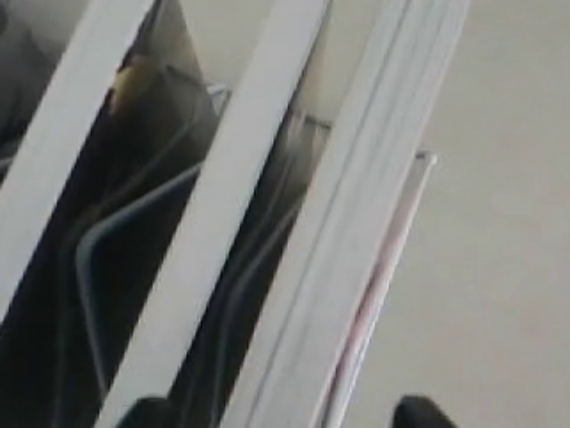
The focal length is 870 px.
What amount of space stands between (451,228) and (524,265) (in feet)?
0.111

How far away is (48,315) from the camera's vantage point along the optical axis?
193 millimetres

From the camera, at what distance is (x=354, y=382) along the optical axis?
0.357 meters

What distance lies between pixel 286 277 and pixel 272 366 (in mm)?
17

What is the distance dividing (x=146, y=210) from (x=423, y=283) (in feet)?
0.592

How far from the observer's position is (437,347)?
363mm

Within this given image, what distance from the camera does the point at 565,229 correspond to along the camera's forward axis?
1.206ft

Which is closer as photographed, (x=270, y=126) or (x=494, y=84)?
(x=270, y=126)

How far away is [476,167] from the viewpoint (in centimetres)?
37.7

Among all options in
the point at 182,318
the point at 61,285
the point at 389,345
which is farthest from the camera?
the point at 389,345

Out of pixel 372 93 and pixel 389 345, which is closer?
pixel 372 93

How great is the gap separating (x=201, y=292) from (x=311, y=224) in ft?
0.080

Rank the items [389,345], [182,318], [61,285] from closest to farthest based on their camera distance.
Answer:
[182,318], [61,285], [389,345]

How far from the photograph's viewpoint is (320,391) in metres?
0.160

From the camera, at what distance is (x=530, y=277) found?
1.198 ft

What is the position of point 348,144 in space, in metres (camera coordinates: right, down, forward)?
(0.012, -0.013, 0.169)

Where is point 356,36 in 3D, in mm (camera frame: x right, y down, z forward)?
(32, -80, 393)

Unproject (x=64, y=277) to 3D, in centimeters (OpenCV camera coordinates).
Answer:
(-4.9, 1.4, 19.5)

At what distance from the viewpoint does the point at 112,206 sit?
20.9 centimetres

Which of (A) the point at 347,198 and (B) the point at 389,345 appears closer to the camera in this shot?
(A) the point at 347,198

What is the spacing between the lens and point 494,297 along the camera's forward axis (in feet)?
1.198

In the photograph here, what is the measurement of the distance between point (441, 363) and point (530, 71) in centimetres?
13.2

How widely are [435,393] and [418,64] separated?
0.713ft
